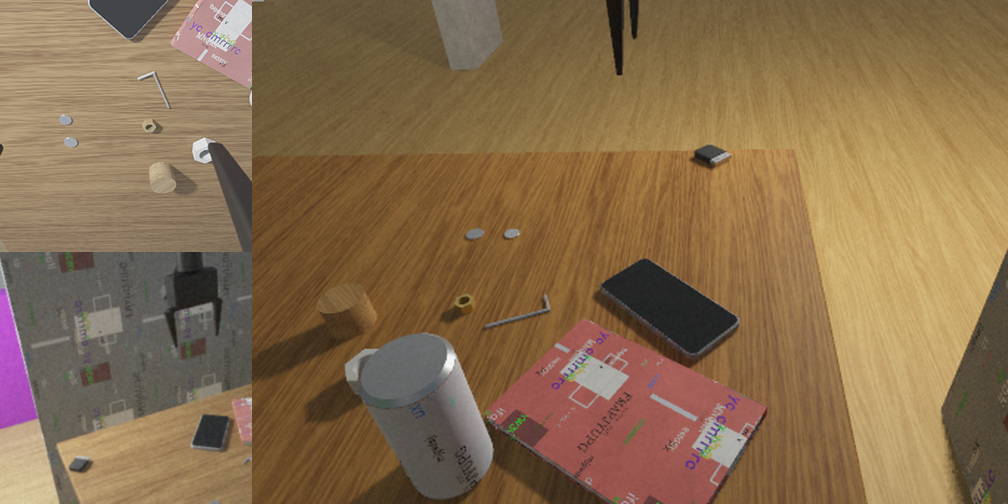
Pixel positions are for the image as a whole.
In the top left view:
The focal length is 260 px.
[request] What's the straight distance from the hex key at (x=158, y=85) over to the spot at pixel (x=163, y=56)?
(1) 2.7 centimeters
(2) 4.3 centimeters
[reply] 2
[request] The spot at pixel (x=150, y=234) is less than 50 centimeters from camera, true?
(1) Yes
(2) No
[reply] 2
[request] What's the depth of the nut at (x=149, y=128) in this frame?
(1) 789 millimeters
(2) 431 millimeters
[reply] 2
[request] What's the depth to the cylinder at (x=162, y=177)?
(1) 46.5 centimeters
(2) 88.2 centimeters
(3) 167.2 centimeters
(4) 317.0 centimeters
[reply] 1
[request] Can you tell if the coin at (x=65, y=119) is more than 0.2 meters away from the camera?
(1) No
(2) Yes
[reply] 2
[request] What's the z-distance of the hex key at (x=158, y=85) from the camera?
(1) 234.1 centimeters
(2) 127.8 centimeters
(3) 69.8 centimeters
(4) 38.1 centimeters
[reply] 4
